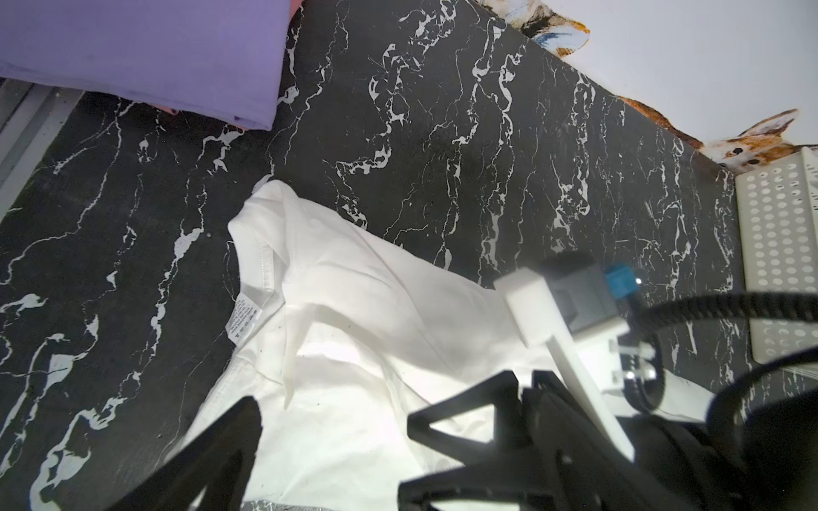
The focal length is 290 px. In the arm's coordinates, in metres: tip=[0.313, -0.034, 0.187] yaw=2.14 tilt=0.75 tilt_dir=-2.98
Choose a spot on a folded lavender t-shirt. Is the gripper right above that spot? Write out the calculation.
Folded lavender t-shirt: pixel (145, 54)
Where the gripper would land: (337, 354)
Error right in the picture ~ -0.151 m
Error up in the picture ~ 0.209 m
Picture right, in the arm's axes = (cos(yaw), sin(yaw)) = (cos(2.14), sin(2.14)) = (-0.539, 0.842)
Picture up, in the arm's axes = (-sin(yaw), cos(yaw)) = (-0.842, -0.539)
Move = error right * picture right + error up * picture up = -0.151 * (-0.539, 0.842) + 0.209 * (-0.842, -0.539) = (-0.095, -0.240) m
Goal = tip + move = (0.313, -0.034) + (-0.095, -0.240) = (0.218, -0.274) m
Length of the move = sqrt((-0.095)**2 + (-0.240)**2) = 0.258 m
Lined up (within 0.02 m)? 0.258 >= 0.02, so no
